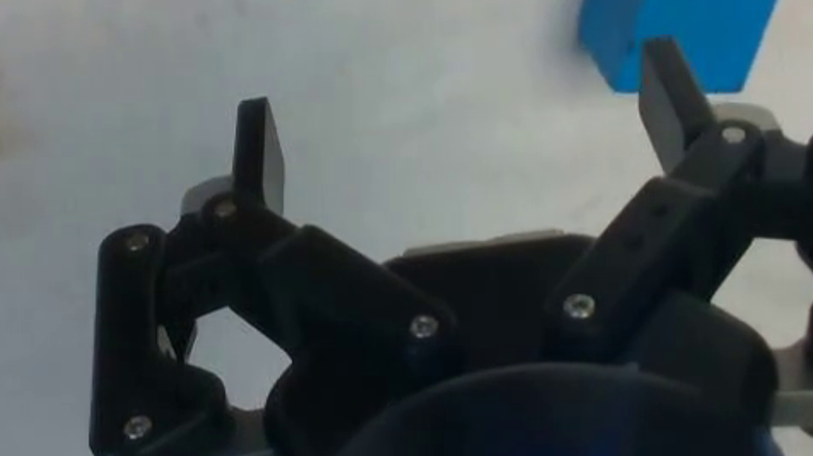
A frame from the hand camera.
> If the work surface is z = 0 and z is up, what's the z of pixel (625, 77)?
About 0.048 m.
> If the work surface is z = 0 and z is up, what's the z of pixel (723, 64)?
About 0.049 m.
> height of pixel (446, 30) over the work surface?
About 0.000 m.
